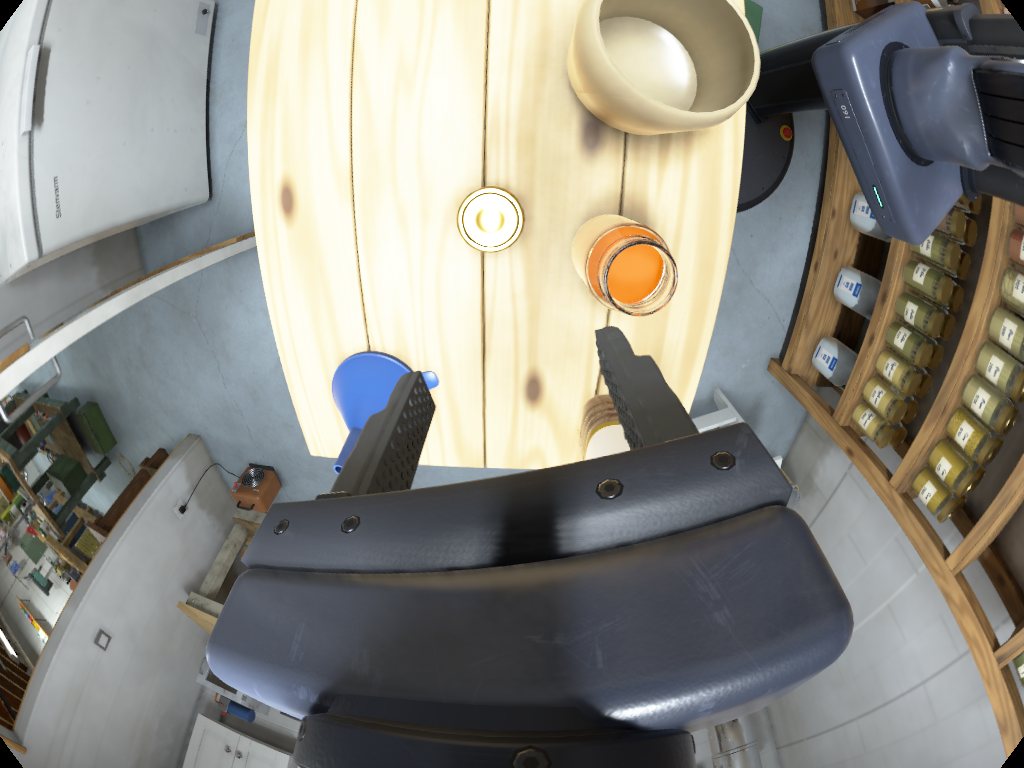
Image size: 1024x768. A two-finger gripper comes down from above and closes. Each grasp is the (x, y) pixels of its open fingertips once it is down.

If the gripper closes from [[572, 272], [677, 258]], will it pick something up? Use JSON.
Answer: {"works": true}

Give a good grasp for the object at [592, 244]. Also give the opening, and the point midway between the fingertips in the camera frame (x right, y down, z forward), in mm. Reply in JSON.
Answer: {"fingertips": [[607, 315], [642, 216]], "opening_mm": 83, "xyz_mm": [85, -88, 265]}

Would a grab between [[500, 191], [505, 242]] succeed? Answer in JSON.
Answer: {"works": false, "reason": "too_narrow"}

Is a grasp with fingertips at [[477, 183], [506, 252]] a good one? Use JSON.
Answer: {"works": true}

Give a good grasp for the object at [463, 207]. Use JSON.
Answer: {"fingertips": [[453, 195], [527, 242]]}

